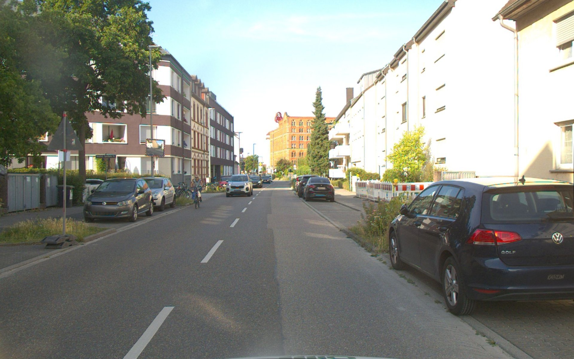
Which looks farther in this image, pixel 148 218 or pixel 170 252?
pixel 148 218

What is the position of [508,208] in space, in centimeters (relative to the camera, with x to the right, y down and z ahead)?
(228, 32, 506)

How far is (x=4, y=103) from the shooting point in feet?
64.9

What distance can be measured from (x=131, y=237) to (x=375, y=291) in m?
8.03

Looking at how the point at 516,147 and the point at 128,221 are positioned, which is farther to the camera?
the point at 128,221

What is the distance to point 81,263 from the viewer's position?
28.6ft

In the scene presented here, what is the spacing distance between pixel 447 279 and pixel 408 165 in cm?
2250

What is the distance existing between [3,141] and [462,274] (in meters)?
20.0

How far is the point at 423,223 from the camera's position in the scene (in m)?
6.53

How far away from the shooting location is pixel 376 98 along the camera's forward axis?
4759 cm

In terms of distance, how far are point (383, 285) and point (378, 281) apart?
178 millimetres

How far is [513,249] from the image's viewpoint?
15.8ft

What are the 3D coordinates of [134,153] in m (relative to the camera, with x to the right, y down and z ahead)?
(-15.31, -2.11, 46.99)

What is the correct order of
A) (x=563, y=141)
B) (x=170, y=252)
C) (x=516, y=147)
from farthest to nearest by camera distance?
(x=516, y=147) > (x=563, y=141) > (x=170, y=252)

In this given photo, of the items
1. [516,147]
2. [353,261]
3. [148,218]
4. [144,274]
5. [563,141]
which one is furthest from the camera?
[148,218]

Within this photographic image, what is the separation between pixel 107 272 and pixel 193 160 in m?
54.8

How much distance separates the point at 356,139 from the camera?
54.5m

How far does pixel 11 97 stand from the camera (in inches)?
734

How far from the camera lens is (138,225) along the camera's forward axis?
52.2 feet

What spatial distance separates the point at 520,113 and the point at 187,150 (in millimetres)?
47323

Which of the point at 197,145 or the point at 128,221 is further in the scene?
the point at 197,145

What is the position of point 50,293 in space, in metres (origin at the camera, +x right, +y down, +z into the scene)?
(-3.26, 1.50, 6.52)

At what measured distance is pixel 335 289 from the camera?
21.5 feet
